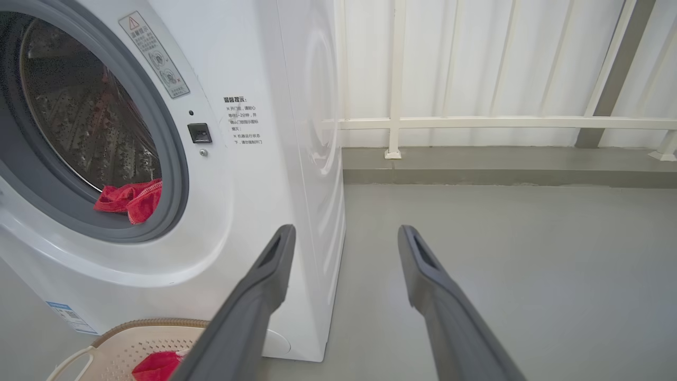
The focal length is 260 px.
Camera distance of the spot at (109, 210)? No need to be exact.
43 centimeters

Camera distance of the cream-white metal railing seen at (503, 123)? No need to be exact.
113 centimeters

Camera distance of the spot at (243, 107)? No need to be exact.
26 centimeters

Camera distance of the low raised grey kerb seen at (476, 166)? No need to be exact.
115 centimeters

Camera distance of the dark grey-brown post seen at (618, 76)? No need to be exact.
102 centimeters

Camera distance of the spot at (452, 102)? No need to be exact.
118 centimeters

